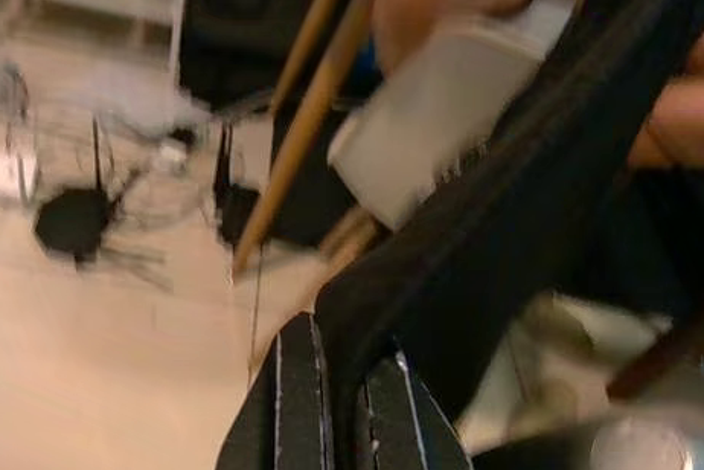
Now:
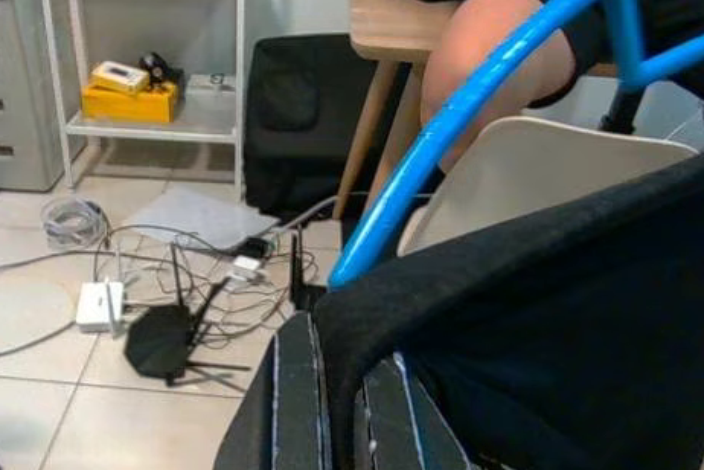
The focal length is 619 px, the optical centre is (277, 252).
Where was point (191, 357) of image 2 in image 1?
[104, 245]
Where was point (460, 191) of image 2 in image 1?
[400, 98]
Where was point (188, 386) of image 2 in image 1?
[99, 274]
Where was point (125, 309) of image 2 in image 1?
[38, 186]
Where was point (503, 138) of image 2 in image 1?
[451, 49]
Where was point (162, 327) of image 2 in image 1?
[76, 211]
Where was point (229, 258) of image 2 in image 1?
[154, 146]
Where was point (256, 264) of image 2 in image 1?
[182, 157]
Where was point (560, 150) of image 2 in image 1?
[505, 68]
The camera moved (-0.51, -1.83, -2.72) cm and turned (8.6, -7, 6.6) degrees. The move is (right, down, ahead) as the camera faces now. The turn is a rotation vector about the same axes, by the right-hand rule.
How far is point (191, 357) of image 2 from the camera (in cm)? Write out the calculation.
Same point in image 1: (104, 245)
Lens distortion: small
Corrected for the turn = (104, 245) rotated by (-8.6, 7, -6.6) degrees = (187, 353)
Shift in x = 187 − 191 = -4 px, too small to triangulate
Depth by eye ≈ 129.9 cm
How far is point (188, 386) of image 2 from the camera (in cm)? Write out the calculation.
Same point in image 1: (99, 274)
Lens distortion: small
Corrected for the turn = (99, 274) rotated by (-8.6, 7, -6.6) degrees = (185, 382)
Shift in y = 382 − 386 = -4 px, too small to triangulate
Depth by eye ≈ 123.3 cm
